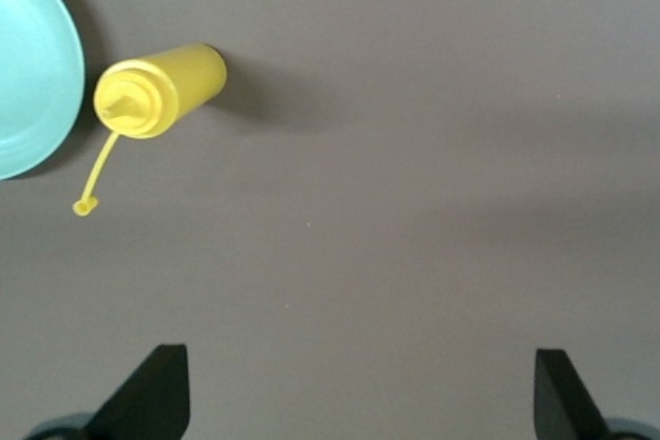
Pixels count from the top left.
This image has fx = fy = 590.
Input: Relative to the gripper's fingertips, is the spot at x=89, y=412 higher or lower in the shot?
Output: The spot at x=89, y=412 is lower in the shot.
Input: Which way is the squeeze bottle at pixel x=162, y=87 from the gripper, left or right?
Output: Confirmed: left.
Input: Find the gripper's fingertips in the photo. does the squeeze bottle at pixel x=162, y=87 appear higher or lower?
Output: The squeeze bottle at pixel x=162, y=87 is higher in the photo.
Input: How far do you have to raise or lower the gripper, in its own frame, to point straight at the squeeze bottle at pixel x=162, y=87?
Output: The squeeze bottle at pixel x=162, y=87 is 7 cm up.
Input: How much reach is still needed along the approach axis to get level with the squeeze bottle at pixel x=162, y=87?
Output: The squeeze bottle at pixel x=162, y=87: 20 cm.
